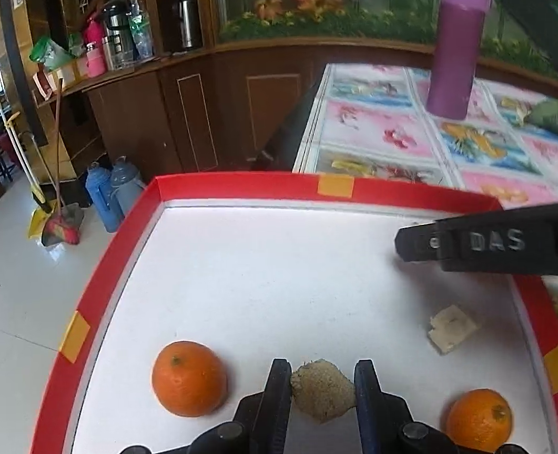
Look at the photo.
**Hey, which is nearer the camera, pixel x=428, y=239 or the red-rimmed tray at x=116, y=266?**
Pixel x=428, y=239, I think.

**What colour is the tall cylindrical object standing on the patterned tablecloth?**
The tall cylindrical object is purple.

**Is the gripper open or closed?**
Closed around a round object

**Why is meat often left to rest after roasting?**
Resting lets the juices settle back through the meat, so less runs out when it is cut.

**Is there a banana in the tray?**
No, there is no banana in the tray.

